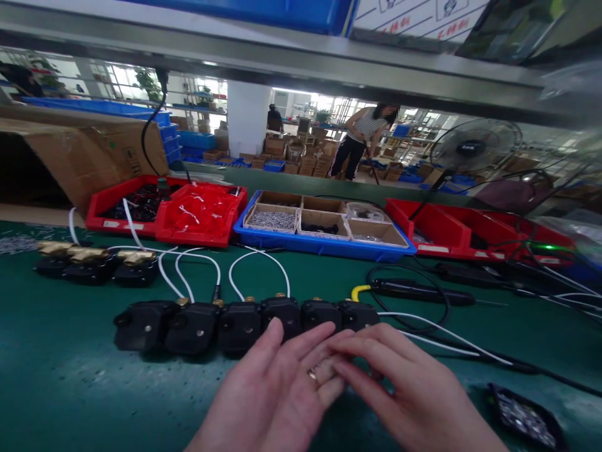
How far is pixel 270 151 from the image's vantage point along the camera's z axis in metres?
3.42

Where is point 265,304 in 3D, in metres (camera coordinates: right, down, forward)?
(-0.052, 0.149, 0.280)

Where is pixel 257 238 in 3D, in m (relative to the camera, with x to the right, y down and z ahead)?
(-0.105, 0.040, 0.463)

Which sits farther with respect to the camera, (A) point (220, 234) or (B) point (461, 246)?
(B) point (461, 246)

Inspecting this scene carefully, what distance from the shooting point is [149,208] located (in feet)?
1.50

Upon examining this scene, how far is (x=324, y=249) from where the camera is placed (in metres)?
0.48

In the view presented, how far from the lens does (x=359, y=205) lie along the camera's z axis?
65.5 cm

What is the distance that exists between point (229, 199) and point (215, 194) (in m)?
0.04

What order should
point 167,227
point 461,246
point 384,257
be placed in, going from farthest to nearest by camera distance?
point 461,246 > point 384,257 > point 167,227

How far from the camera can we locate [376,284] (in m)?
0.42

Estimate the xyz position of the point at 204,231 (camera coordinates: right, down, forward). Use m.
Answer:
(-0.218, 0.016, 0.426)

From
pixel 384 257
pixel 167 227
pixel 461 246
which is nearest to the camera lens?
pixel 167 227

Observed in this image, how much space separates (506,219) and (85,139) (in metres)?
1.15

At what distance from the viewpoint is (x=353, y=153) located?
2646 mm

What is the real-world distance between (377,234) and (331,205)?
19.0 cm

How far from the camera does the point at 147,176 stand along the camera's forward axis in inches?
21.23

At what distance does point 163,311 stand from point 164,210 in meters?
0.29

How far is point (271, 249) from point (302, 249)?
0.260 ft

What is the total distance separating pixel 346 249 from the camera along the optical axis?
485 mm

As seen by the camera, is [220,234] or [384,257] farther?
[384,257]

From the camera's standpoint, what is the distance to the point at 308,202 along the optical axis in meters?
0.66

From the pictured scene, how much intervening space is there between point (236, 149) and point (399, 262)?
11.528 ft
